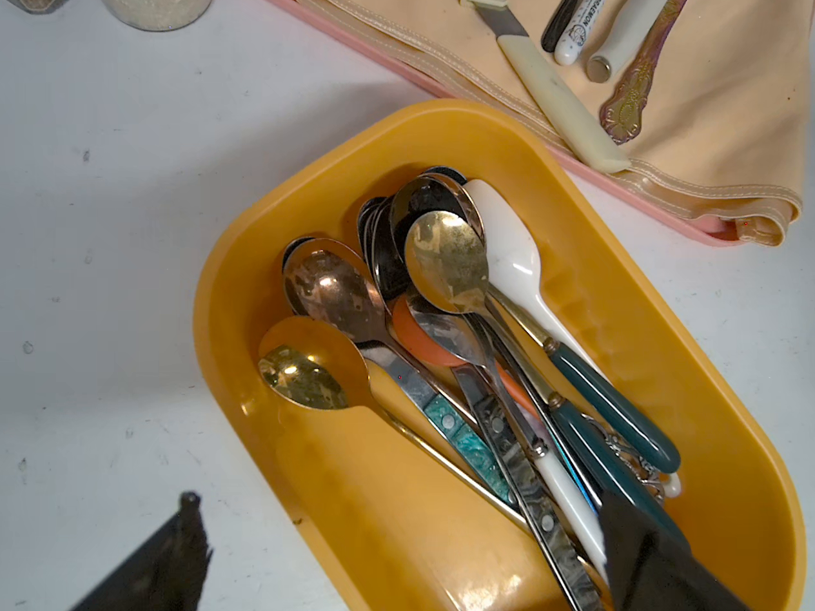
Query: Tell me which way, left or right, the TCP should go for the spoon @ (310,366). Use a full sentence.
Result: Relative to the end effector, the spoon @ (310,366) falls on the left.
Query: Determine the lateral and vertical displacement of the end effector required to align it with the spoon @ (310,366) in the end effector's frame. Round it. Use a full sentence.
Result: To line the gripper up with the spoon @ (310,366) in its own frame, it should move 4 cm left and 3 cm down.
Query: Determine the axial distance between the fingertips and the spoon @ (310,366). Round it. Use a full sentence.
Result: The spoon @ (310,366) lies ahead of the gripper tips, along the gripper axis, by 9 cm.
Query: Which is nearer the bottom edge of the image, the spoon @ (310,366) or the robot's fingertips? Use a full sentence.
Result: The robot's fingertips are nearer the bottom of the image than the spoon @ (310,366).
